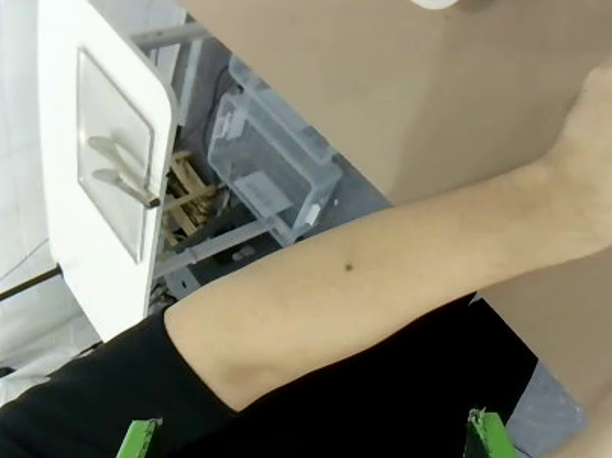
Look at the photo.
Q1. How far is the spot at (0,355) from me, looking through this camera? Roughly is fine.
A1. 8 ft

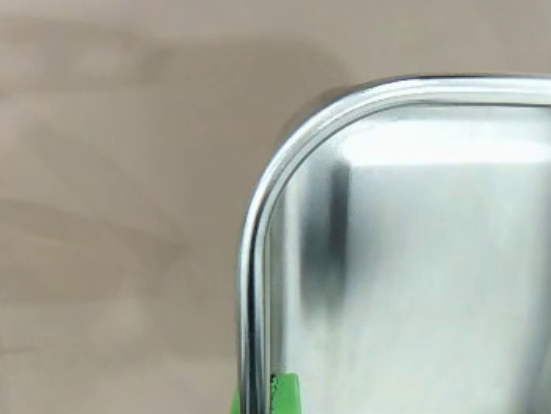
Q2. How far is the spot at (95,30) from me, looking through this camera? Roughly is fine.
A2. 1 ft

